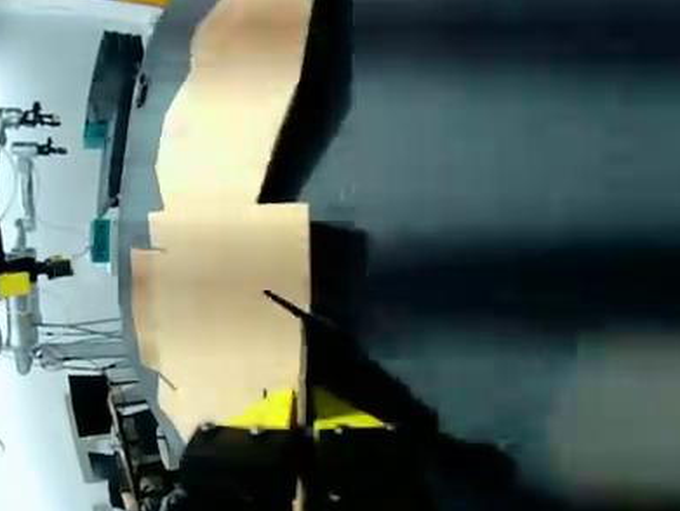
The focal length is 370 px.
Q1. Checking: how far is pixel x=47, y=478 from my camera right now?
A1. 214.1cm

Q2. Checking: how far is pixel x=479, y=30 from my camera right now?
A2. 8.7cm

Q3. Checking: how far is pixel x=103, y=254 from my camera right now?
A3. 239.5cm

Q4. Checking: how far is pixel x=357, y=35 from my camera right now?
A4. 12.6cm

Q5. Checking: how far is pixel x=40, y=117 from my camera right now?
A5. 105.5cm

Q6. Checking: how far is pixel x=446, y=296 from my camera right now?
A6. 10.0cm

